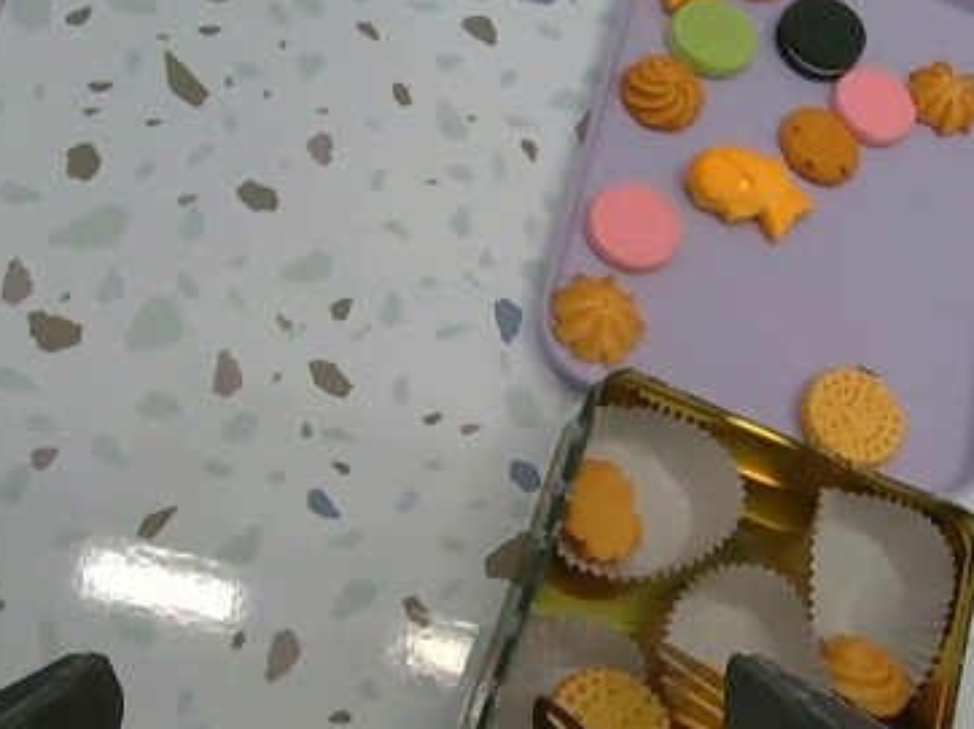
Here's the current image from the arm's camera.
Query: With the camera turning leftward, would whatever is at the centre of the current view leave the shot earlier or later than the lilac tray seen at (883, 283)?
Result: later
Query: If the gripper moves left in the camera's view, relative to the orange cookie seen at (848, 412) is it heading toward it or away from it?
Result: away from it
Query: Is the orange cookie more or less of a hazard to an arm working on the right side of the view than to one on the left?
Result: more
